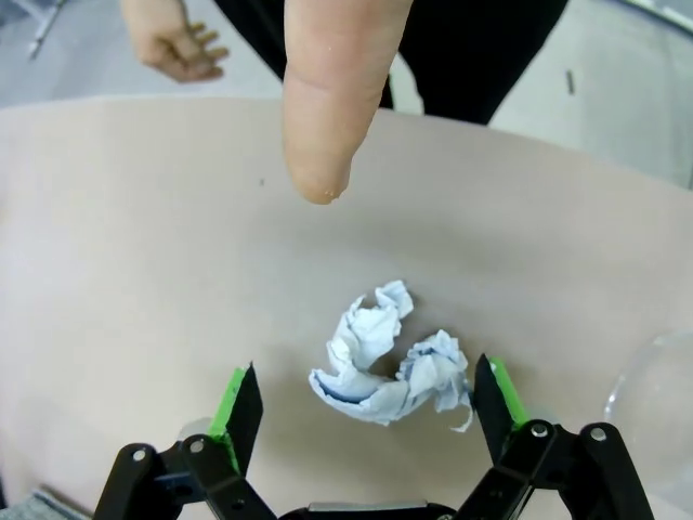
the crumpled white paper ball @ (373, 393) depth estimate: 13.9 centimetres.
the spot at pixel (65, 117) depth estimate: 22.0 centimetres.
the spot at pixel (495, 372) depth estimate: 12.2 centimetres.
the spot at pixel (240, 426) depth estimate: 11.6 centimetres.
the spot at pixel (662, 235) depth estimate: 15.5 centimetres.
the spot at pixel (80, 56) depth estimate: 136.4 centimetres.
